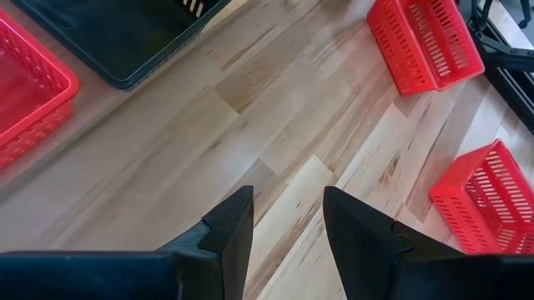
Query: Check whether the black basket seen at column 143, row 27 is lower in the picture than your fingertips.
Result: No
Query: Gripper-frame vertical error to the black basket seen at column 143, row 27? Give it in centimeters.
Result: 7.8 centimeters up
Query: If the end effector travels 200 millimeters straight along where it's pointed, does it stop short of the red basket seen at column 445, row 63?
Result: Yes
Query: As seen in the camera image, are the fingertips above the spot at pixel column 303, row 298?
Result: Yes
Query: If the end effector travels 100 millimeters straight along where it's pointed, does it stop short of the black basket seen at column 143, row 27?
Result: Yes
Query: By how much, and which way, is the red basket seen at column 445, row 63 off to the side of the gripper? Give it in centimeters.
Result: 25.8 centimeters right
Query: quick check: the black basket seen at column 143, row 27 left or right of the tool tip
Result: Left
